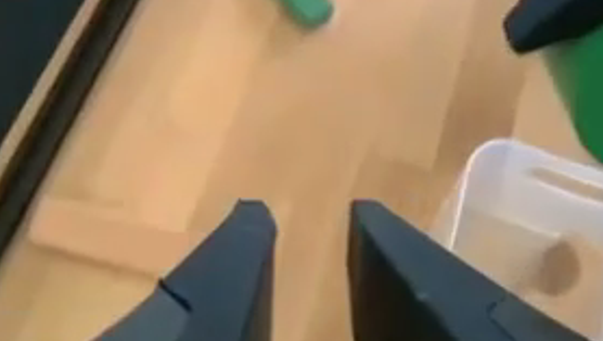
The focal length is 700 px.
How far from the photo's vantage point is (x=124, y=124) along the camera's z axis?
1.567ft

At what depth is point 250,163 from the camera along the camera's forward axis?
1.578ft

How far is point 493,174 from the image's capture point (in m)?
0.449

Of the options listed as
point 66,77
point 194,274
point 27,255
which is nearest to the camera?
point 194,274

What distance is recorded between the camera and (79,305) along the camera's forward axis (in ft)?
1.411

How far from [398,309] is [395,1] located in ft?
1.627

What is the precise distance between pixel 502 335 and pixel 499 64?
1.638 ft

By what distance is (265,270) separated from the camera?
0.085 m

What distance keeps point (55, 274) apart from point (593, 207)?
0.336 meters

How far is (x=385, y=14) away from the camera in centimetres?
54.2

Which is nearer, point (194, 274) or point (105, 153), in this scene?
point (194, 274)

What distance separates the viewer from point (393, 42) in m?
0.534

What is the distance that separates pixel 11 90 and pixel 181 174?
18.15 inches

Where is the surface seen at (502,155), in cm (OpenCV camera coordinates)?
(11.7, -1.0, 42.7)

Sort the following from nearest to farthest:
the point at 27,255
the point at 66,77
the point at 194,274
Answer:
the point at 194,274 < the point at 27,255 < the point at 66,77

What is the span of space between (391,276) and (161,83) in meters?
0.433

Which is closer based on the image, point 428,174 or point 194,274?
point 194,274

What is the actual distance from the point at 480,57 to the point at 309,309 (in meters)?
0.234

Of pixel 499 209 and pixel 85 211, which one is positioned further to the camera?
pixel 499 209

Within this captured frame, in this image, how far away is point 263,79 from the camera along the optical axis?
1.662 feet

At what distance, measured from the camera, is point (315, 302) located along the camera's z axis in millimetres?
453

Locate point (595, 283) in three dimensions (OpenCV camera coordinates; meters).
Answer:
(0.190, 0.072, 0.481)

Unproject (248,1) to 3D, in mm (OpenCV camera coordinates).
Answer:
(-42, -130, 530)
